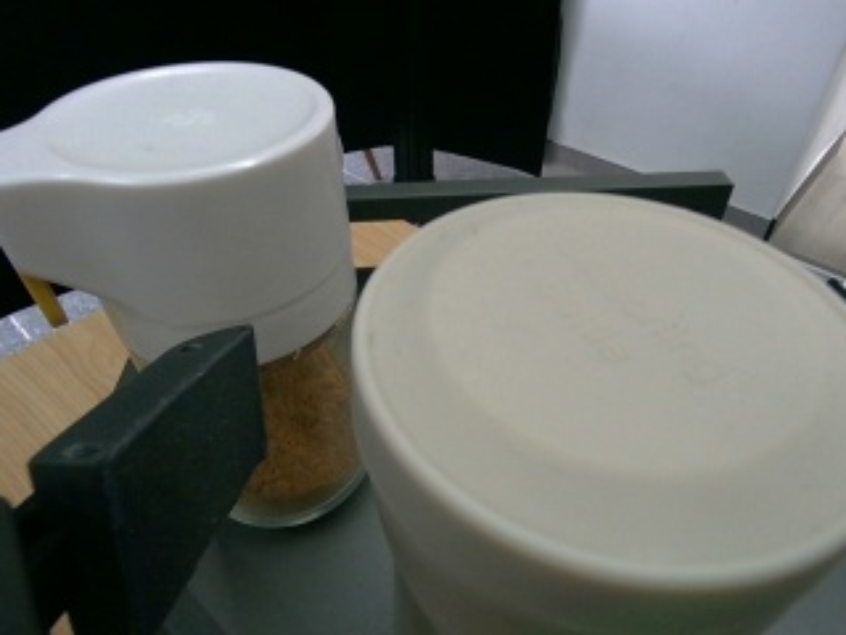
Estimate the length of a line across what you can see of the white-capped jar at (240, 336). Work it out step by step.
Real size ≈ 13.1 cm
Edges: (117, 76), (325, 514)
Apparent size = √((325 − 117)² + (514 − 76)²) = 485 px
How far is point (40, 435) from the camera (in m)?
0.336
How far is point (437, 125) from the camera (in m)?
1.347
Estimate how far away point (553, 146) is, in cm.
197.7
